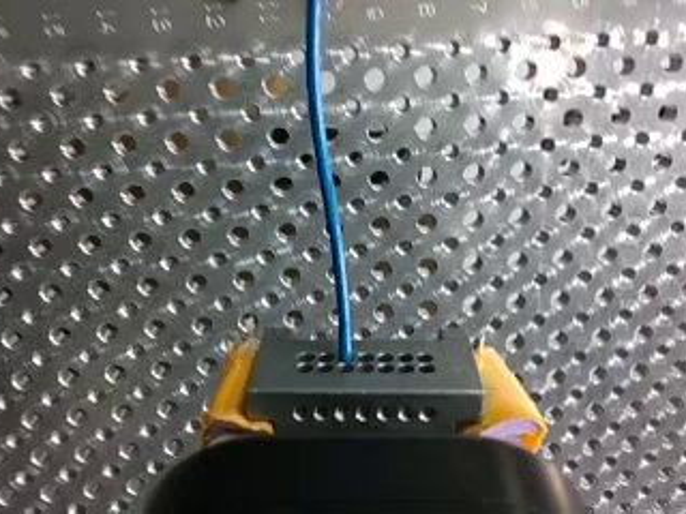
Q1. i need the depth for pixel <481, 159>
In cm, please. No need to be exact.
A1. Maybe 27 cm.

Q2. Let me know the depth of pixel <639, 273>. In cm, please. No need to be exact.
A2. That's 29 cm.

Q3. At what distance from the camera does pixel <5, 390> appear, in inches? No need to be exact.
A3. Approximately 11 in.

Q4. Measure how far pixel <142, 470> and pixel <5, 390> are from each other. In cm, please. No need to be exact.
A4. Best guess: 7 cm.

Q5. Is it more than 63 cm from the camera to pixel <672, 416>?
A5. no

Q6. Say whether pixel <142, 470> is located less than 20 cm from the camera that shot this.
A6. no

